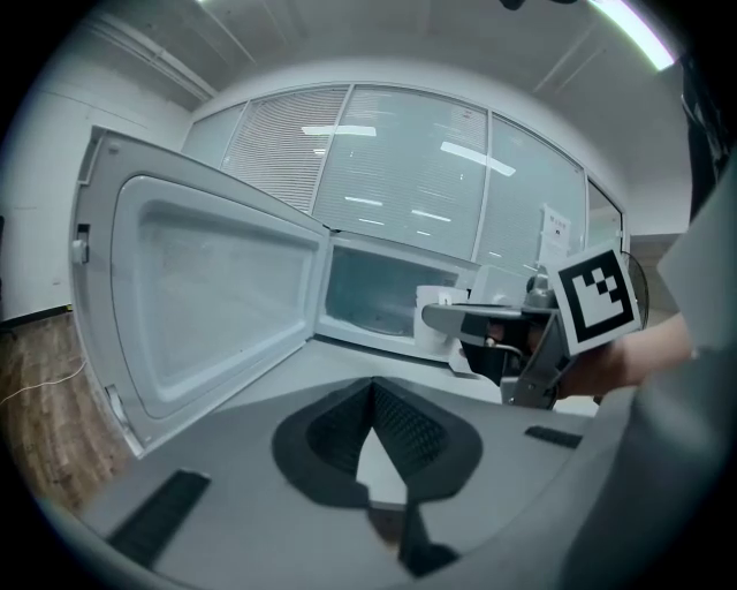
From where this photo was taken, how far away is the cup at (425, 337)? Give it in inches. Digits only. 8
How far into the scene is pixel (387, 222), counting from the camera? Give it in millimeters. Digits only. 1006
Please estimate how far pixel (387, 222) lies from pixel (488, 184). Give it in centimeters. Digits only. 75
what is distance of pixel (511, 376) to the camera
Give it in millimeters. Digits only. 121
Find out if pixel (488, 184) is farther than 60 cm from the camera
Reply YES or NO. YES
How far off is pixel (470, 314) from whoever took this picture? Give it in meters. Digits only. 0.14
